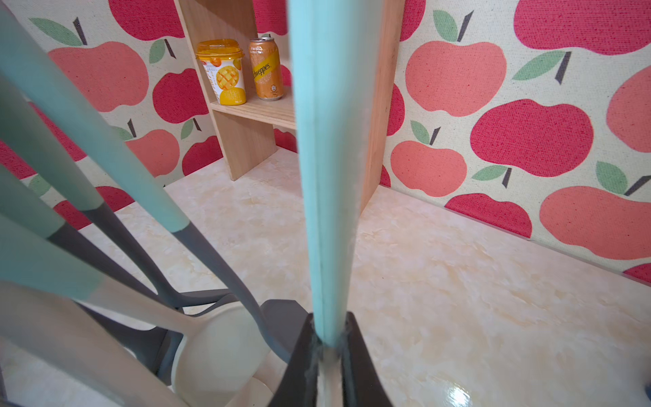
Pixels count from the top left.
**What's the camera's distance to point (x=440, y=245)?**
49.1 centimeters

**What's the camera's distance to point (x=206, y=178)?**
69.4 centimeters

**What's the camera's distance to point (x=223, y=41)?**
49.3 centimeters

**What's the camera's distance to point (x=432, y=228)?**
52.9 centimeters

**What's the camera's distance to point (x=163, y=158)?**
69.5 centimeters

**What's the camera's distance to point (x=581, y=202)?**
44.0 centimeters

